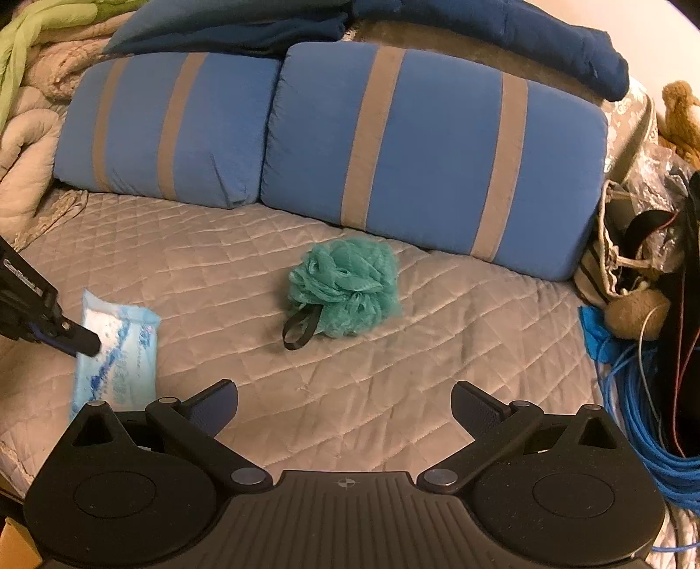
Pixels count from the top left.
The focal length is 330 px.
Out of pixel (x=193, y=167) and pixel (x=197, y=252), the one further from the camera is pixel (x=193, y=167).
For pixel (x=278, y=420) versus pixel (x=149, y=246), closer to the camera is pixel (x=278, y=420).
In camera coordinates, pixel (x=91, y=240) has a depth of 44.9 cm.
